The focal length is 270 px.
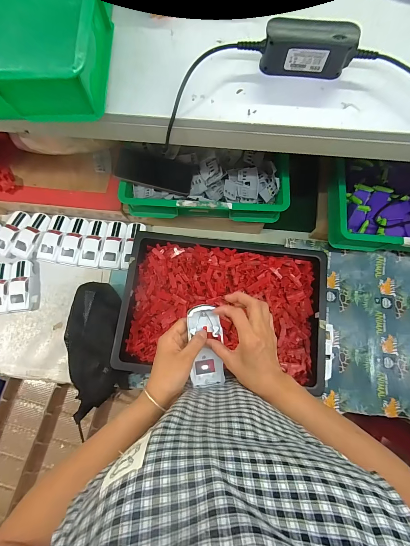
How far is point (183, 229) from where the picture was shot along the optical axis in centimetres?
74.6

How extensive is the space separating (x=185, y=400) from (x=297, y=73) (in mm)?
481

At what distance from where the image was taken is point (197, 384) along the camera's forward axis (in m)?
0.423

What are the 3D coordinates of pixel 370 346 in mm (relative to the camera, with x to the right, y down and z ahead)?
(410, 181, 664)

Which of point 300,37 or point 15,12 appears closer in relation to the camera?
point 300,37

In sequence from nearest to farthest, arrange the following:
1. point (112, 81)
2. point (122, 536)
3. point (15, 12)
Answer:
point (122, 536), point (112, 81), point (15, 12)

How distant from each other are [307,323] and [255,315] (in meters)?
0.282

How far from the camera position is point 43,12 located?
17.63 inches

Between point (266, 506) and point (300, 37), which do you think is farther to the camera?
point (300, 37)

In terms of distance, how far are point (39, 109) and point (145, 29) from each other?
0.713 ft

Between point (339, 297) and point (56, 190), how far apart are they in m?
0.768

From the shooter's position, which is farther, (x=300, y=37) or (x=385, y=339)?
(x=385, y=339)

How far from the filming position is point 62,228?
727mm

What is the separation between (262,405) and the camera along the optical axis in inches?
13.46

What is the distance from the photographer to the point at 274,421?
31.1cm

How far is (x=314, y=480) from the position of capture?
20.4cm

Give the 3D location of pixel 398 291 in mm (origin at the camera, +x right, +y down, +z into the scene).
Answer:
(503, 47, 699)

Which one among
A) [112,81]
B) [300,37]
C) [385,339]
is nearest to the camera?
[300,37]

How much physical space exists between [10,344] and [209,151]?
2.239 ft

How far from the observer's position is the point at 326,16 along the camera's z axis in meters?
0.433

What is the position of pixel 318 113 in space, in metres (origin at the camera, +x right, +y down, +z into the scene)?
(0.165, -0.232, 0.392)

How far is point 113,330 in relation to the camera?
1.952 feet

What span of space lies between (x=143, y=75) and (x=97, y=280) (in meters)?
0.474
